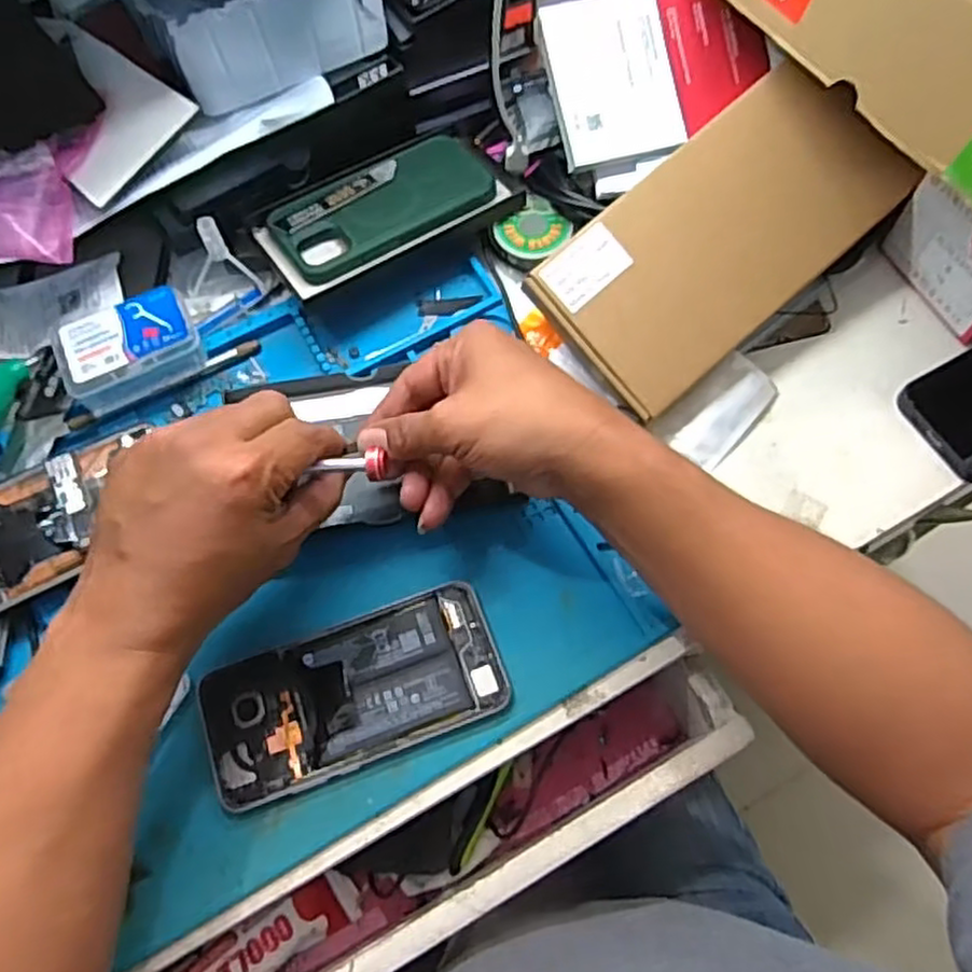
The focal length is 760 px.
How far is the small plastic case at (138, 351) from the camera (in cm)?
48.9
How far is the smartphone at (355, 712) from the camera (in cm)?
42.0
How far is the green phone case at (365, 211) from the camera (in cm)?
52.5
